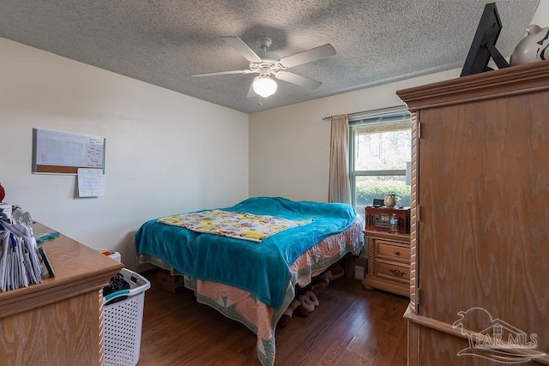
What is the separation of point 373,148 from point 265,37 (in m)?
2.04

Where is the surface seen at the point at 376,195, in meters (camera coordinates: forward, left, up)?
(3.28, -1.37, -0.16)

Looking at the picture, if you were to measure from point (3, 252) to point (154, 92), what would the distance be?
2979mm

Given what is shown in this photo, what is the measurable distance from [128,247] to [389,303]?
299 cm

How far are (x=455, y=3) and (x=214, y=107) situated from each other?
3.17 m

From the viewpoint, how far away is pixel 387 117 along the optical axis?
3127mm

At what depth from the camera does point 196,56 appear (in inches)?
93.5

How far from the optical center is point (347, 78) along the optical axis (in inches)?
116

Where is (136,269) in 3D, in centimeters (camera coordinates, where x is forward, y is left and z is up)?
(303, 171, -107)

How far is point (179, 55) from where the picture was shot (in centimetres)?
238

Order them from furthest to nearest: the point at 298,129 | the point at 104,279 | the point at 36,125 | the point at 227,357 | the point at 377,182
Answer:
the point at 298,129, the point at 377,182, the point at 36,125, the point at 227,357, the point at 104,279

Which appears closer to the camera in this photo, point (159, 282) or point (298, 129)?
point (159, 282)

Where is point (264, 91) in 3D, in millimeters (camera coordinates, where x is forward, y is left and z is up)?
(2059, 83, 774)

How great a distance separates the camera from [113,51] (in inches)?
90.9

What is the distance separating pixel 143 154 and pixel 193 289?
1858mm

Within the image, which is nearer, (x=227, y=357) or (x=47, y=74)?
(x=227, y=357)

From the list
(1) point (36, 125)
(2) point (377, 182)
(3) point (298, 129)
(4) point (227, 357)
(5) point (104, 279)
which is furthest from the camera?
(3) point (298, 129)

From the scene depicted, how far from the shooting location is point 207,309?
229 centimetres

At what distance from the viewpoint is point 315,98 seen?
12.1 ft

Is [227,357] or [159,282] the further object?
[159,282]

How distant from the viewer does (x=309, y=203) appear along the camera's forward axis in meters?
3.40

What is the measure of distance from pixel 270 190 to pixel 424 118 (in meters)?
3.46

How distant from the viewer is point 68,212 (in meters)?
2.48
